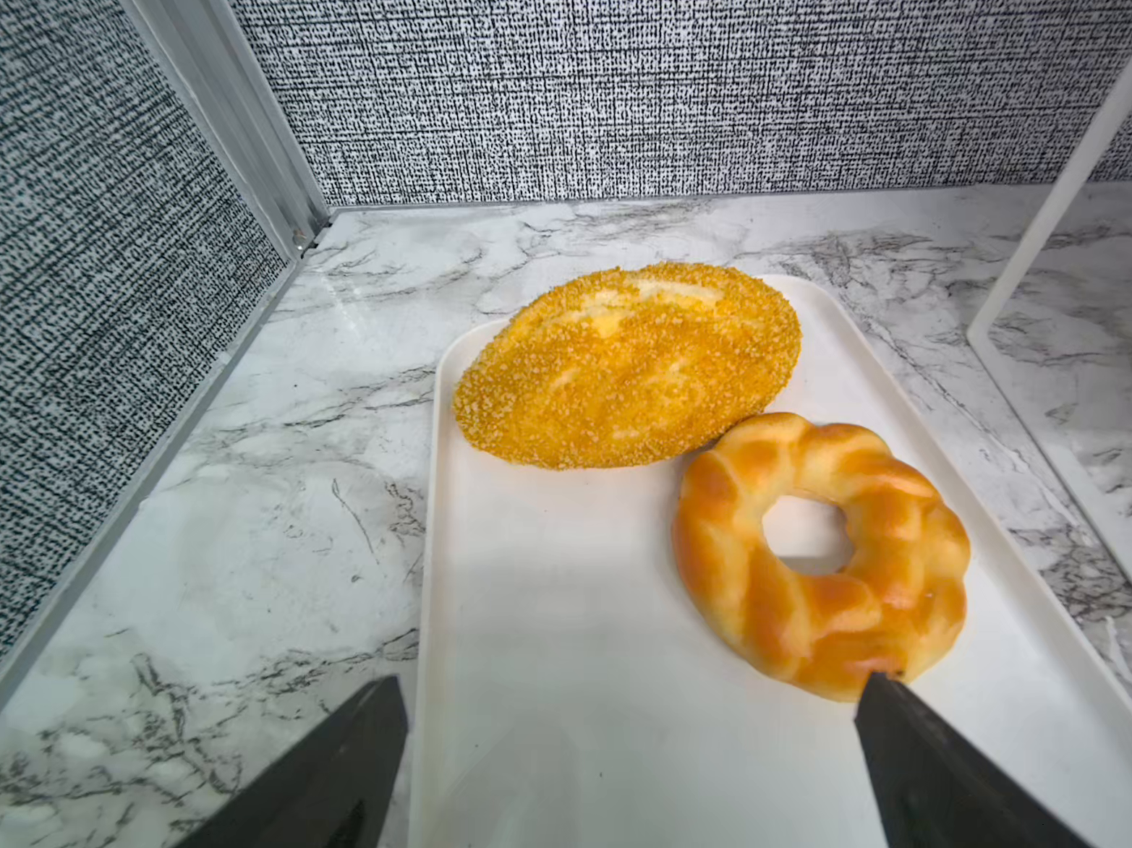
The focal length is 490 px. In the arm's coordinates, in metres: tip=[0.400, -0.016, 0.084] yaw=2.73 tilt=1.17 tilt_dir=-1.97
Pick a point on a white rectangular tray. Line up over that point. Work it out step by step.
White rectangular tray: pixel (599, 731)
Going straight down, the gripper lands at: (628, 762)
Error right in the image: about -0.009 m
Error up in the image: about 0.007 m
Image right, in the arm's axes = (cos(yaw), sin(yaw)) = (cos(2.73), sin(2.73)) = (-0.916, 0.400)
Image up, in the arm's axes = (-sin(yaw), cos(yaw)) = (-0.400, -0.916)
Move = error right * image right + error up * image up = -0.009 * (-0.916, 0.400) + 0.007 * (-0.400, -0.916) = (0.005, -0.010) m
New position = tip + move = (0.400, -0.016) + (0.005, -0.010) = (0.405, -0.026) m
Length of the move = sqrt(0.005^2 + (-0.010)^2) = 0.011 m
Lined up to begin with (within 0.02 m)? 0.011 < 0.02, so yes
